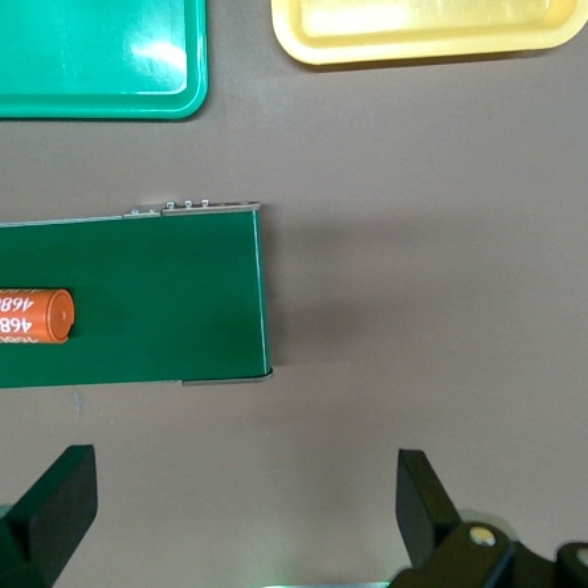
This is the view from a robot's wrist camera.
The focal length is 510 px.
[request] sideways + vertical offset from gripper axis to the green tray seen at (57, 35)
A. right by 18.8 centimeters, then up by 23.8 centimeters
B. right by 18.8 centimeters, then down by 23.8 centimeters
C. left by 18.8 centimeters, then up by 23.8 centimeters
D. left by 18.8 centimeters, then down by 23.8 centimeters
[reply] C
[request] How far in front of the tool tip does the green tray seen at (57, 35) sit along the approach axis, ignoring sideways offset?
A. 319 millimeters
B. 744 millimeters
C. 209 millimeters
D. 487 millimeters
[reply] A
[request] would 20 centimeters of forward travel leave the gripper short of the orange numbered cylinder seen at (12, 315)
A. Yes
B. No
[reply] A
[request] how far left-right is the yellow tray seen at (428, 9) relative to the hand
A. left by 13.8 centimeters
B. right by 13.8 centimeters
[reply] B
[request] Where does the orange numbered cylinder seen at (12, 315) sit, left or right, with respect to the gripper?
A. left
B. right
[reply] A
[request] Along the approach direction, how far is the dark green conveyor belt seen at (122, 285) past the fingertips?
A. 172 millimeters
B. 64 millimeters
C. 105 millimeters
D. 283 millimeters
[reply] D
